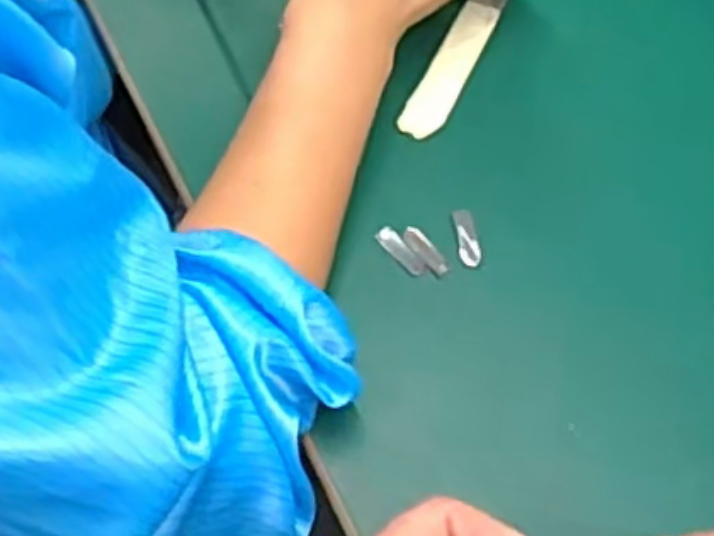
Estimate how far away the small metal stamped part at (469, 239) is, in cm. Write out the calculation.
Edge pixels: (460, 209), (473, 269)
True span ~ 2.8 cm
Span in the image = sqrt((473 - 460)**2 + (269 - 209)**2) = 61 px
Focal length ~ 1010 px
Depth = focal length * true span / span in the image = 1010 * 2.8 / 61 = 46.4 cm
